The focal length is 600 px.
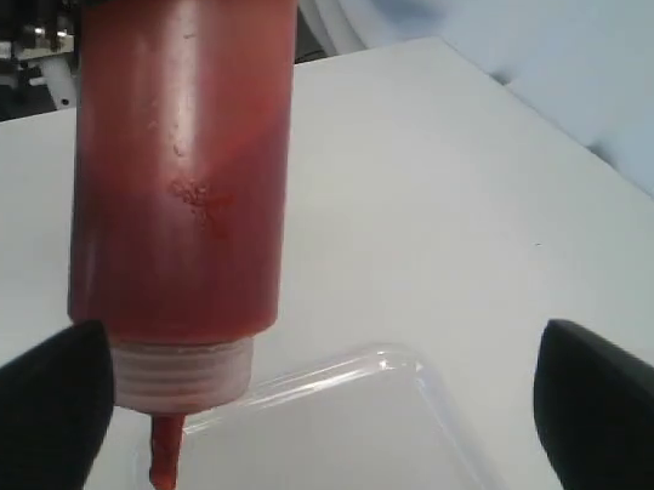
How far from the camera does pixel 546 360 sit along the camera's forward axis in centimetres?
11.8

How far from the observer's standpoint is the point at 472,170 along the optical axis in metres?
0.587

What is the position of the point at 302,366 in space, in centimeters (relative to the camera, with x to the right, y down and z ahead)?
(-1.7, 8.4, 41.4)

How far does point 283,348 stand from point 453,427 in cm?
12.9

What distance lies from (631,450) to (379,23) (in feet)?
3.391

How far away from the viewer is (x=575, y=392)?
4.18 inches

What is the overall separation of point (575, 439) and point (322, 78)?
0.729m

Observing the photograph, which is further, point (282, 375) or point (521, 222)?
point (521, 222)

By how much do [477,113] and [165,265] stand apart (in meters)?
0.583

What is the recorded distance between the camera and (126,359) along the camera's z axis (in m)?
0.152

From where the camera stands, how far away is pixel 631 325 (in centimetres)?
42.0

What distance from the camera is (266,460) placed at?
0.362m

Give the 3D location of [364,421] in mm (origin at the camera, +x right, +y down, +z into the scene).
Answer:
(23, 109, 377)

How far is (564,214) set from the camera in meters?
0.522

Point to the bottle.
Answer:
(181, 178)

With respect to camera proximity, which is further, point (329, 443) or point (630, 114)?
point (630, 114)

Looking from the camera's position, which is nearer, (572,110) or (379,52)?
(572,110)

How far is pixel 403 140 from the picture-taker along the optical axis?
0.644 m
